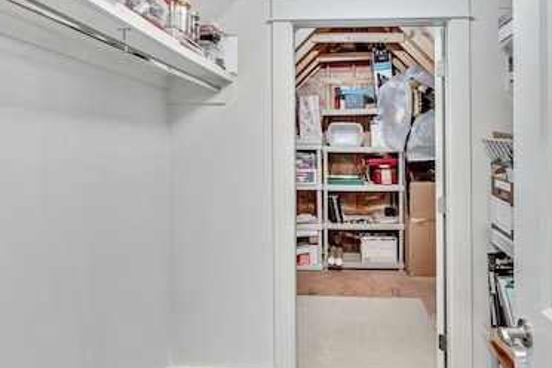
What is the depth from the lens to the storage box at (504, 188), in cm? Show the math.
Edge pixels: (493, 175), (511, 205)
Actual span across the view ≈ 14.5 cm
Apparent span = √((511 - 493)² + (205 - 175)²) = 35 px
Focal length ≈ 410 px
Distance = focal length × actual span / apparent span = 410 × 14.5 / 35 = 169.9 cm
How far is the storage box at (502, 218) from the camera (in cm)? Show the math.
Edge pixels: (492, 195), (511, 236)
Actual span across the view ≈ 19.0 cm
Apparent span = √((511 - 492)² + (236 - 195)²) = 45 px
Distance = focal length × actual span / apparent span = 410 × 19.0 / 45 = 173.1 cm
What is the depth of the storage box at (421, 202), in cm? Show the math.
Edge pixels: (422, 181), (422, 219)
Actual span across the view ≈ 36.7 cm
Apparent span = 219 - 181 = 38 px
Distance = focal length × actual span / apparent span = 410 × 36.7 / 38 = 396.0 cm
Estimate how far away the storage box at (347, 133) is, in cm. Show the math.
Edge pixels: (325, 134), (364, 134)
Actual span across the view ≈ 40.9 cm
Apparent span = 364 - 325 = 39 px
Distance = focal length × actual span / apparent span = 410 × 40.9 / 39 = 430.0 cm
